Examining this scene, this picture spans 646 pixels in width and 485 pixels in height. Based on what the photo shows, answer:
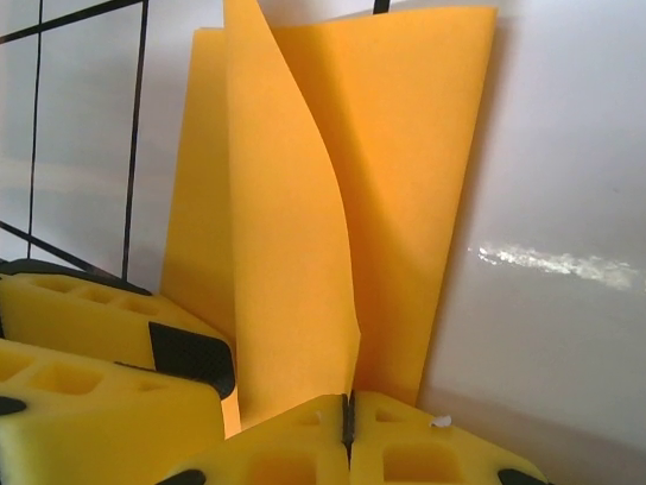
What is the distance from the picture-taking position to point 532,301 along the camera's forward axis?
0.076 meters

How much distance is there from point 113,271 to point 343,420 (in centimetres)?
13.0

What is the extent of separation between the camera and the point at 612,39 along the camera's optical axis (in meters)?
0.068

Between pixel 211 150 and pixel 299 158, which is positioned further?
pixel 211 150

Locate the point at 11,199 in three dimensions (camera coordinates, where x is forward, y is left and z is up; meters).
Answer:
(0.255, 0.167, 0.023)

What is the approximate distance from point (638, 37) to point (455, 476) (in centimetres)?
6.8

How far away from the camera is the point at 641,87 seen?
0.216 feet

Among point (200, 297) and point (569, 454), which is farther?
point (200, 297)

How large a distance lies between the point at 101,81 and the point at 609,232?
0.181m

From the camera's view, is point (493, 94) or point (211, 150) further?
point (211, 150)

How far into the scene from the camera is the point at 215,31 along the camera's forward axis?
0.131m

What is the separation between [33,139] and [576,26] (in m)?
0.240

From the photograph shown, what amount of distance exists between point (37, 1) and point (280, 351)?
223mm

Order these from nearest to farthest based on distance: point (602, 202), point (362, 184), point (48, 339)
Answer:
point (602, 202), point (362, 184), point (48, 339)

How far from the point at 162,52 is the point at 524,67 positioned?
11.8 cm

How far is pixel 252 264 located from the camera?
4.26 inches

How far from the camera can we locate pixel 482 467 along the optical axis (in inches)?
2.42

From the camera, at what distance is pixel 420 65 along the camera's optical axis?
0.284 ft

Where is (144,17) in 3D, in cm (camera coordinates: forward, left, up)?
(16.0, 6.0, 7.6)

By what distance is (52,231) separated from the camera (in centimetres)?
21.6

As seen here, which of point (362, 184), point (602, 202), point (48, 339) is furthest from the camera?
point (48, 339)

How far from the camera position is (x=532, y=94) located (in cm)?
7.6

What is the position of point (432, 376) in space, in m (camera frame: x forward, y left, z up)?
(0.089, -0.021, -0.026)
